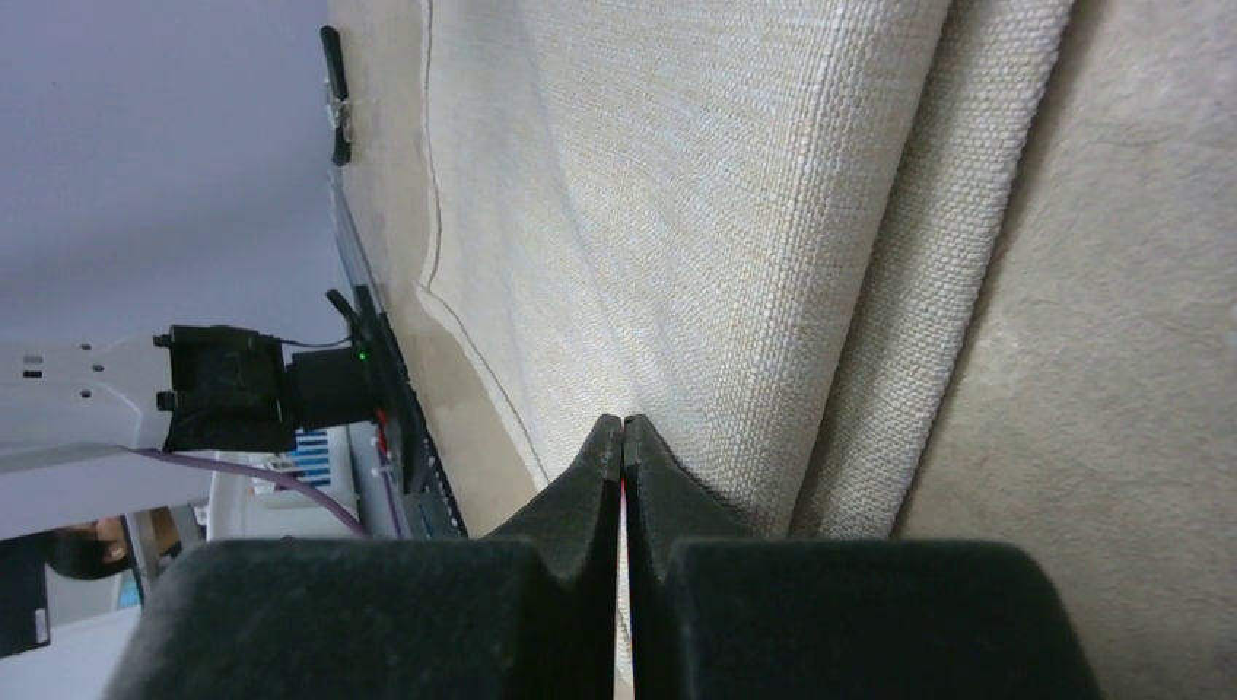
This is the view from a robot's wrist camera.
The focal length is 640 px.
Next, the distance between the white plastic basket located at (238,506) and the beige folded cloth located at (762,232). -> 84.7 centimeters.
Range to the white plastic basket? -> 75.5 centimeters.
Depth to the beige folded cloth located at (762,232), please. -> 9.4 centimeters.
